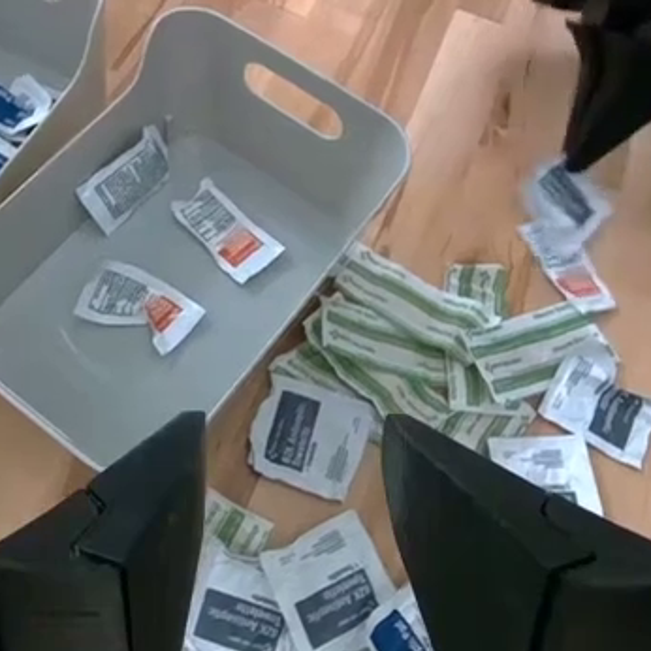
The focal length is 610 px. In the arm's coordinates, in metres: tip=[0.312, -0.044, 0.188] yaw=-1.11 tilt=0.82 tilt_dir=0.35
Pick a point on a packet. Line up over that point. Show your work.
Packet: at (241, 247)
Going straight down, the gripper lands at: (216, 566)
Gap right in the picture ~ 0.008 m
Gap up in the picture ~ 0.159 m
Picture right, in the arm's axes = (cos(yaw), sin(yaw)) = (cos(-1.11), sin(-1.11)) = (0.445, -0.896)
Picture up, in the arm's axes = (-sin(yaw), cos(yaw)) = (0.896, 0.445)
Move = gap right * picture right + gap up * picture up = 0.008 * (0.445, -0.896) + 0.159 * (0.896, 0.445) = (0.146, 0.064) m
New position = tip + move = (0.312, -0.044) + (0.146, 0.064) = (0.458, 0.020) m
Length of the move = sqrt(0.146**2 + 0.064**2) = 0.159 m
Already lined up (within 0.02 m)? 0.159 >= 0.02, so no
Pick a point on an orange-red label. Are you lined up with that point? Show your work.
Orange-red label: at (162, 309)
Going straight down, the gripper lands at: (216, 566)
Gap right in the picture ~ -0.031 m
Gap up in the picture ~ 0.120 m
Picture right, in the arm's axes = (cos(yaw), sin(yaw)) = (cos(-1.11), sin(-1.11)) = (0.445, -0.896)
Picture up, in the arm's axes = (-sin(yaw), cos(yaw)) = (0.896, 0.445)
Move = gap right * picture right + gap up * picture up = -0.031 * (0.445, -0.896) + 0.120 * (0.896, 0.445) = (0.094, 0.081) m
New position = tip + move = (0.312, -0.044) + (0.094, 0.081) = (0.406, 0.037) m
Length of the move = sqrt(0.094**2 + 0.081**2) = 0.124 m
Lined up (within 0.02 m)? 0.124 >= 0.02, so no
